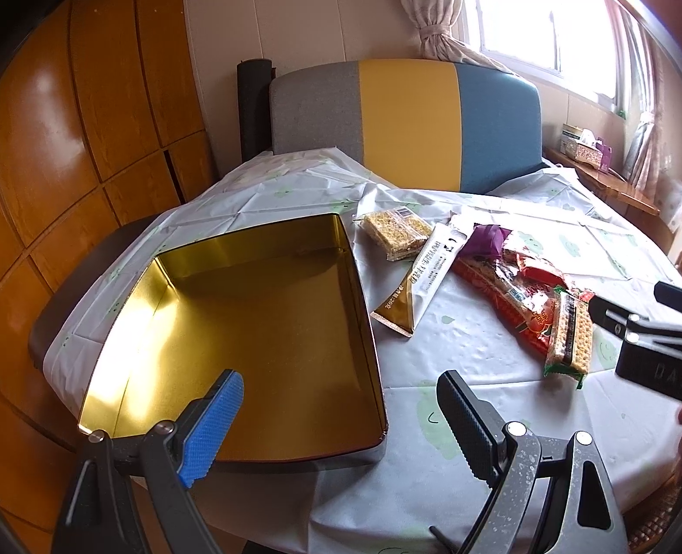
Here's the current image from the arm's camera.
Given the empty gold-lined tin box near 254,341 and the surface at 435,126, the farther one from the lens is the surface at 435,126.
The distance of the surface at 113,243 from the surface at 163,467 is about 82.0 cm.
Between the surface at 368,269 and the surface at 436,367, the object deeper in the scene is the surface at 368,269.
